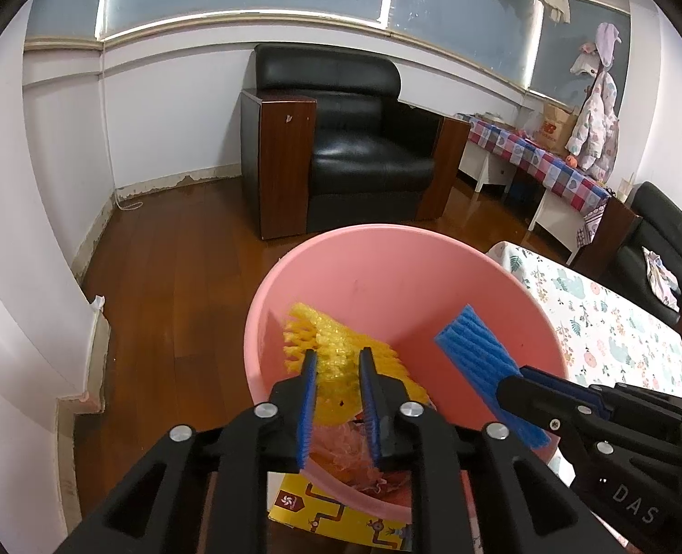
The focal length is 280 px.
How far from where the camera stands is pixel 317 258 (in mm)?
214

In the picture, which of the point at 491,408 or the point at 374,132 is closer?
the point at 491,408

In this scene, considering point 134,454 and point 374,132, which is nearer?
point 134,454

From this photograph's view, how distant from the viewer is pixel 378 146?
109.2 centimetres

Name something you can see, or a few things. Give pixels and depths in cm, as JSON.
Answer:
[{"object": "dark wooden floor", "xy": [169, 269], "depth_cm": 89.6}, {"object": "black leather armchair", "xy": [356, 142], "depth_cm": 108.9}, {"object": "checked cloth", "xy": [543, 160], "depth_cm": 127.4}]

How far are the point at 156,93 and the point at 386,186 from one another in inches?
51.07

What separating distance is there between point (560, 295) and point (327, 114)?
4.176 ft

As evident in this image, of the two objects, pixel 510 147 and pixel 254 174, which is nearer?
pixel 254 174

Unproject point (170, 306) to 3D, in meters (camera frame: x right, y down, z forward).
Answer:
(-0.542, 0.090, 0.777)

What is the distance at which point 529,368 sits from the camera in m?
0.116

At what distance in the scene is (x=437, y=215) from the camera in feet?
4.402

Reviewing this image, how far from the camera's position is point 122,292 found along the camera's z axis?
0.778 m

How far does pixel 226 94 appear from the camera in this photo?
1190 mm

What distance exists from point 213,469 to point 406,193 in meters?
1.222

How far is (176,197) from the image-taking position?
1.304 meters

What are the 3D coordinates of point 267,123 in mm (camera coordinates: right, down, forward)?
(-226, -477, 762)

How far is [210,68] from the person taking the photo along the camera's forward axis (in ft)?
3.423

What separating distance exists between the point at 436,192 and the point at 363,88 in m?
0.685
